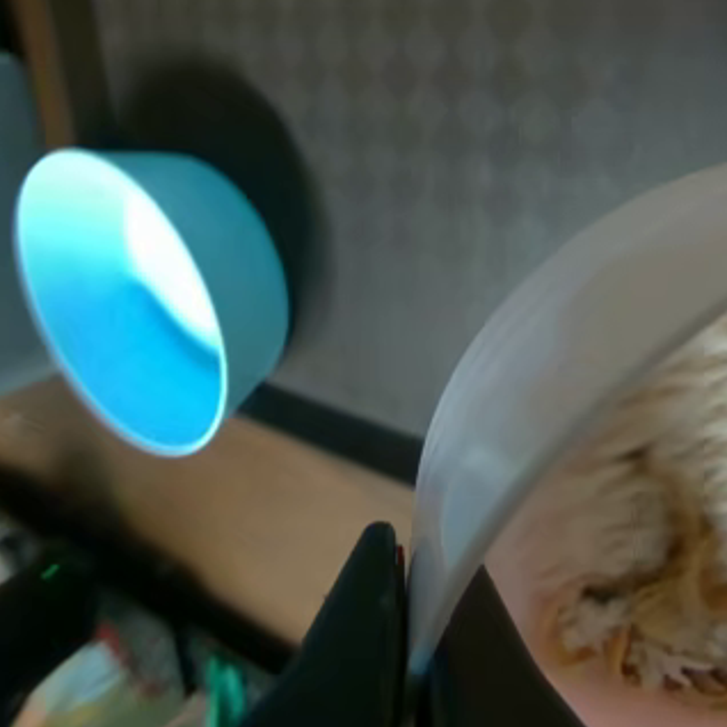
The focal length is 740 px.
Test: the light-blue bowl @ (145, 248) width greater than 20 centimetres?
no
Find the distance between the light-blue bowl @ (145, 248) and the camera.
32.3 centimetres
